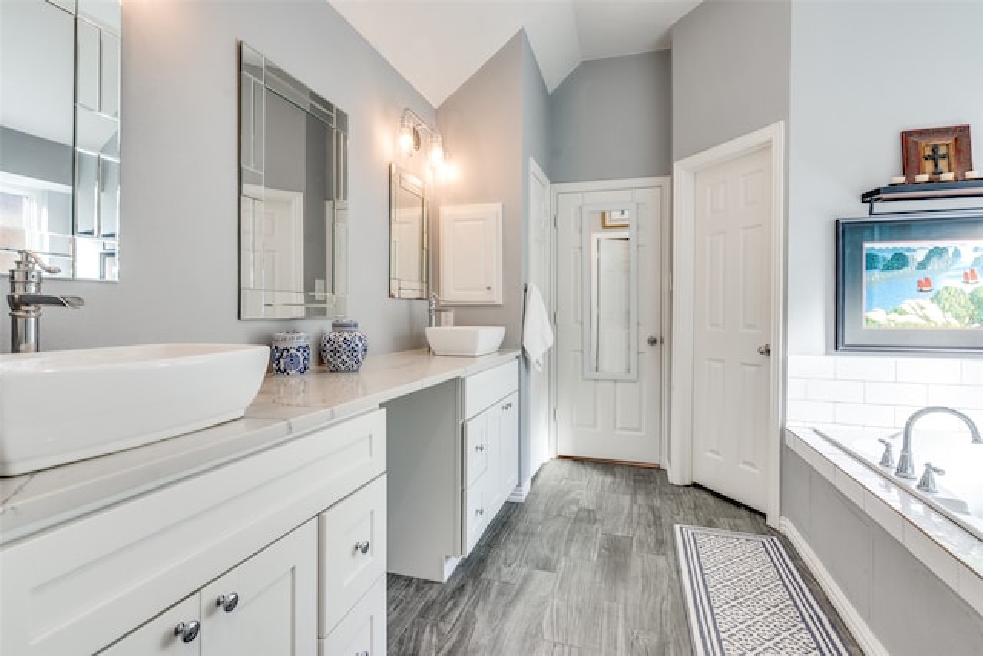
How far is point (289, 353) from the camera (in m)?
1.531
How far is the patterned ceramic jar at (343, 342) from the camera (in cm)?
164.3
